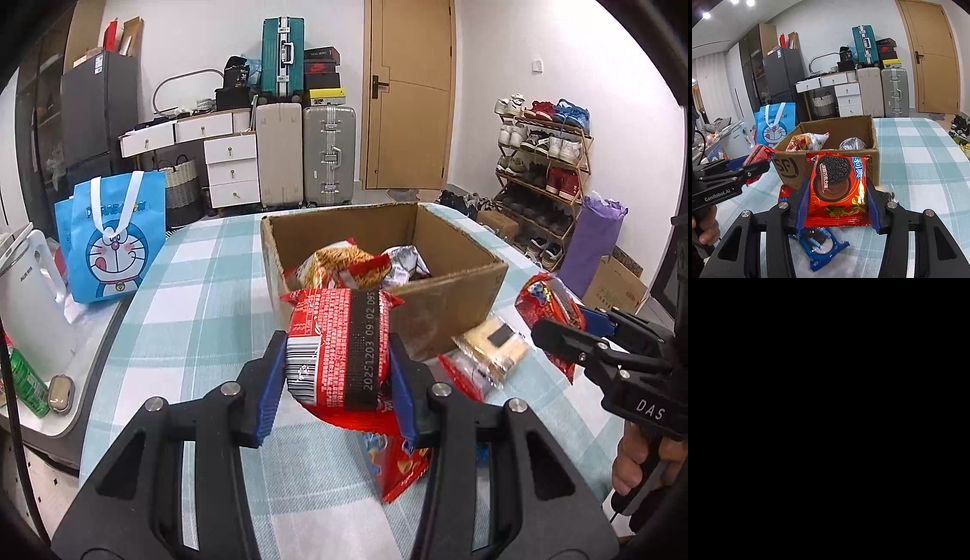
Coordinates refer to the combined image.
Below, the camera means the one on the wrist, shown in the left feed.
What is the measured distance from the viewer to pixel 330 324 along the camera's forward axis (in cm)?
12.0

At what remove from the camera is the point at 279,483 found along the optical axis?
0.546ft

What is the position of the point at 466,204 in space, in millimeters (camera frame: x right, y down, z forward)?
(1087, -551, 1977)

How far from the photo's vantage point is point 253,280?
0.411m

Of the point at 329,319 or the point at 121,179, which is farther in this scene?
the point at 121,179

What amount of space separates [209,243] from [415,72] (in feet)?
8.982

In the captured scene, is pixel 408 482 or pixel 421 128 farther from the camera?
pixel 421 128

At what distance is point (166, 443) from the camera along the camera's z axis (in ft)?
0.172

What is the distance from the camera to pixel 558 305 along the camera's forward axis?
124 mm

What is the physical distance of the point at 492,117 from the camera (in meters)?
1.937

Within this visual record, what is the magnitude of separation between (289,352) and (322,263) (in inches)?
5.00

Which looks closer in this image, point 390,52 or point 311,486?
point 311,486

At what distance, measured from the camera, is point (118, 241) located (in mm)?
436

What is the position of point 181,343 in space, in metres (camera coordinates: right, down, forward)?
(-0.200, 0.093, 0.290)

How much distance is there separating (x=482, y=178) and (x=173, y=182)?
2.774 m

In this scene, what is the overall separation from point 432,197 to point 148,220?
2.554 metres

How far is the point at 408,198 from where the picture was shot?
242.3 cm
